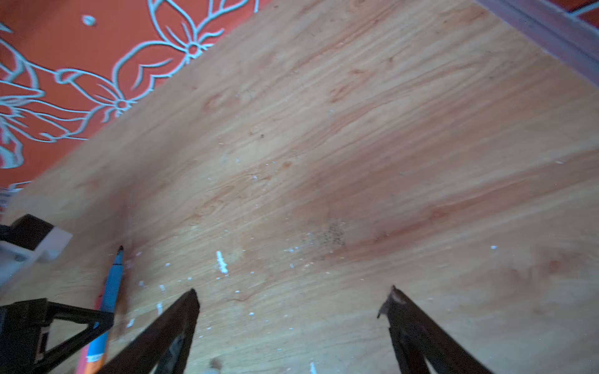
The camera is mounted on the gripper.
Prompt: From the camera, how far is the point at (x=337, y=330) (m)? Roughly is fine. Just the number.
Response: 0.18

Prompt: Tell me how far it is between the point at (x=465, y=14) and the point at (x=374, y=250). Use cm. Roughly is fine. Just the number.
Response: 26

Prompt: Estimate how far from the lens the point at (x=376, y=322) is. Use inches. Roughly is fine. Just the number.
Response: 7

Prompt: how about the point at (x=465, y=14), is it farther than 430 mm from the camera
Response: no

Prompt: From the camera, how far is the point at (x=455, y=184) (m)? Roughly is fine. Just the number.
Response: 0.18

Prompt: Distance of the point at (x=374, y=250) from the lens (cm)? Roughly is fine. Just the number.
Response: 19

